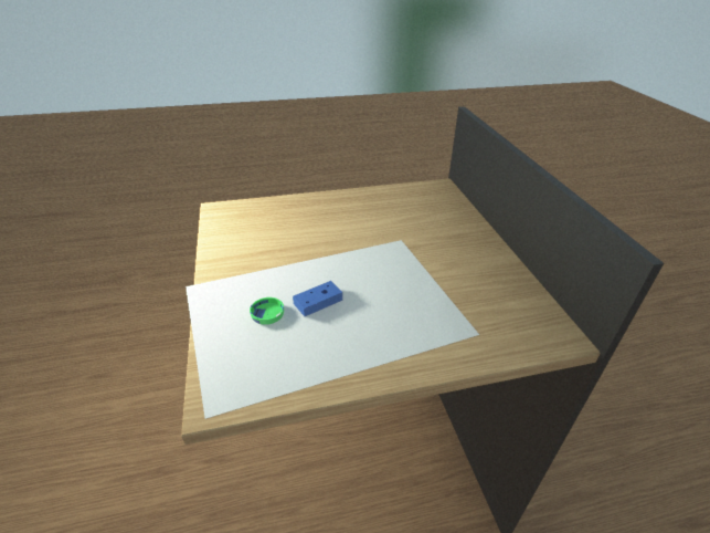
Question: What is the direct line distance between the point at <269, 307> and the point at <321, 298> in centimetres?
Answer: 11.3 cm.

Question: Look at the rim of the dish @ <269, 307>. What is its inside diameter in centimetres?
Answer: 6.5 cm.

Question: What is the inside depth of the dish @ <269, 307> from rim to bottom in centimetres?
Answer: 1.3 cm.

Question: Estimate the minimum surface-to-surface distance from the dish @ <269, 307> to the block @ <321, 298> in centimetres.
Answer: 2.3 cm.

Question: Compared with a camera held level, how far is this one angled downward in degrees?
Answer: 37 deg.

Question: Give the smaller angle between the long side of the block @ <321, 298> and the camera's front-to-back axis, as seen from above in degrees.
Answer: 57 deg.

